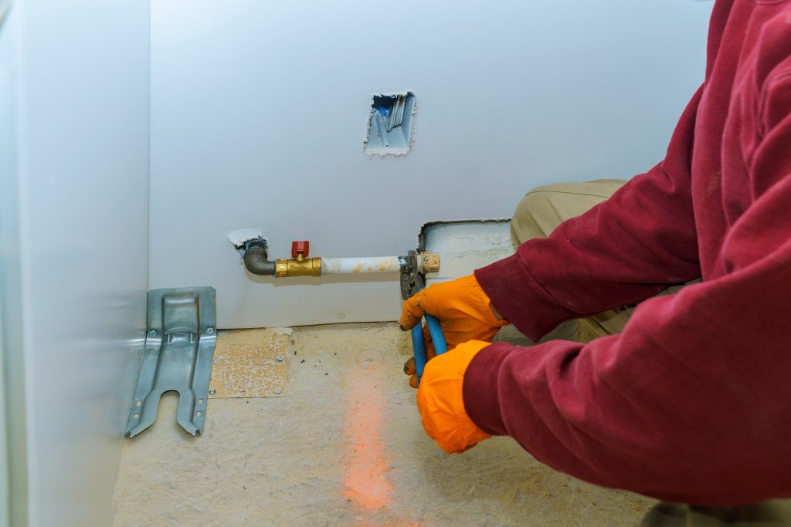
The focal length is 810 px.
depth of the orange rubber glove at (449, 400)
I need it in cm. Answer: About 84.9 centimeters.
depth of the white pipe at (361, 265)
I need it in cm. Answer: About 120.8 centimeters.
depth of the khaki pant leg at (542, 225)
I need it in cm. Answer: About 113.5 centimeters.
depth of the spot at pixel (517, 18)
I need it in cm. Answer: About 108.1 centimeters.
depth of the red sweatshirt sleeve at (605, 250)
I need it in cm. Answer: About 91.9 centimeters.
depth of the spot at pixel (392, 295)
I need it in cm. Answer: About 132.4 centimeters.
